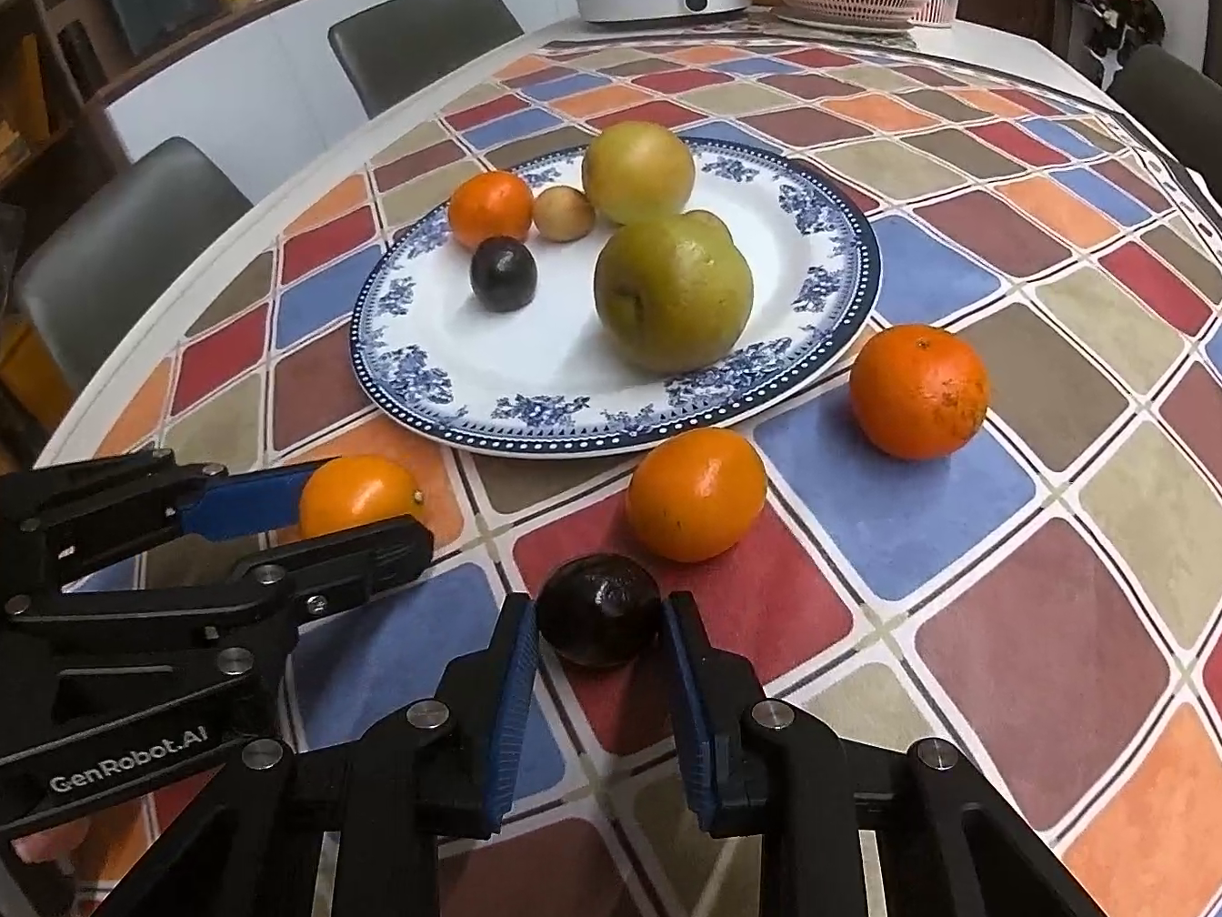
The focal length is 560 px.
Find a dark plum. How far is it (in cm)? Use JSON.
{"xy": [598, 609], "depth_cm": 11.6}
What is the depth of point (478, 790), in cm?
6.7
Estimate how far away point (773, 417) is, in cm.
16.4
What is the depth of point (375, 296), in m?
0.23
